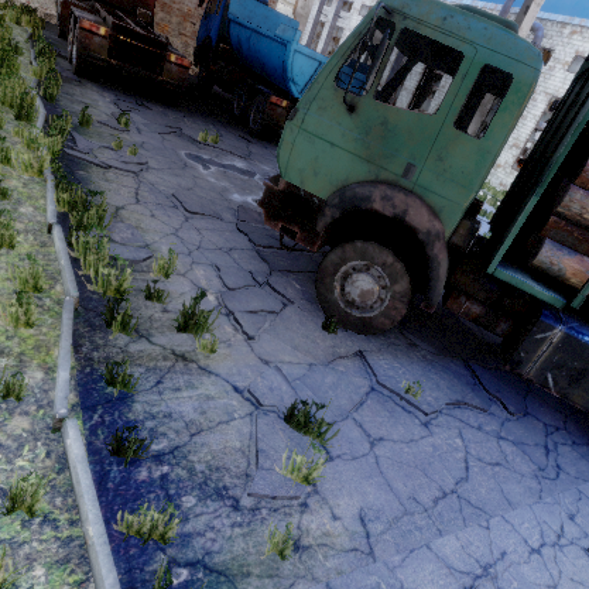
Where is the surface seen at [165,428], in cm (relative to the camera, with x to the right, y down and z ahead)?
(-99, 105, 356)

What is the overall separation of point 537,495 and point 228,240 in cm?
529

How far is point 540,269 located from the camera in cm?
464

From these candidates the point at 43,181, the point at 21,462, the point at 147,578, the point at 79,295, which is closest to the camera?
the point at 147,578

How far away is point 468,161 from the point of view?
4.72 m

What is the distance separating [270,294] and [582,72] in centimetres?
514

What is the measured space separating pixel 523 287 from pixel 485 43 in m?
2.46

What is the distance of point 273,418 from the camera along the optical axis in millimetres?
4023

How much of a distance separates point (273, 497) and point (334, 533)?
52 centimetres

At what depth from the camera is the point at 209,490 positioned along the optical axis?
3198 millimetres

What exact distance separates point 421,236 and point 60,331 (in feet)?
12.3

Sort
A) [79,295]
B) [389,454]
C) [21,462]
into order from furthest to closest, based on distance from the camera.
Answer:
[79,295] > [389,454] > [21,462]

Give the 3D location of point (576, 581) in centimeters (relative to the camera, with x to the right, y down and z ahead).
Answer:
(240, 244, 355)

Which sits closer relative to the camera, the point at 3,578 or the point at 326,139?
the point at 3,578

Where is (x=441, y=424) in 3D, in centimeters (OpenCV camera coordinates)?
(164, 145, 485)

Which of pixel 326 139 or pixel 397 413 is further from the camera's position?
pixel 326 139

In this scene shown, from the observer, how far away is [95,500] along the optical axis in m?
2.73

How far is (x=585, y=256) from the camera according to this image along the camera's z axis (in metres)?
4.54

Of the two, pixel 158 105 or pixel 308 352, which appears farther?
pixel 158 105

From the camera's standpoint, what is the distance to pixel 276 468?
3.45 m

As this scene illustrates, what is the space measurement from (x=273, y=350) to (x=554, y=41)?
35.3 metres

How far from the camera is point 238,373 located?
443 cm

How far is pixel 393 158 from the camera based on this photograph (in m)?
5.01
